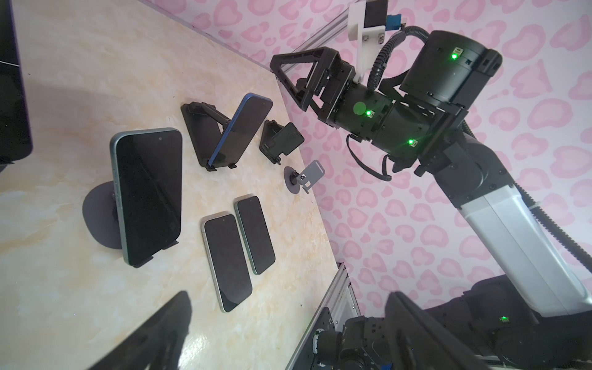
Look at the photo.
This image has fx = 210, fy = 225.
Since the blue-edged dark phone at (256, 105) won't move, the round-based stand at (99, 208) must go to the right in the image to meet it.
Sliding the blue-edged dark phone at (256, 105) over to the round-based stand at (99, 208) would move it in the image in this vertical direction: down.
